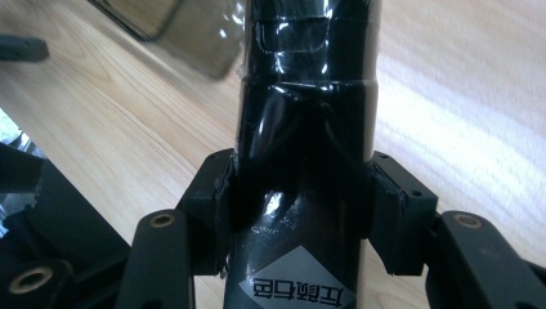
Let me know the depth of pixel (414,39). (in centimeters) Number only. 17.6
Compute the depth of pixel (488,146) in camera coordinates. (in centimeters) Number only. 16.3
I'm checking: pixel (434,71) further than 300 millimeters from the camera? Nope.
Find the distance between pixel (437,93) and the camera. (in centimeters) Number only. 17.1
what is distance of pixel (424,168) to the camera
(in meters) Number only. 0.172
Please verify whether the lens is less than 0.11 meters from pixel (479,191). Nope.
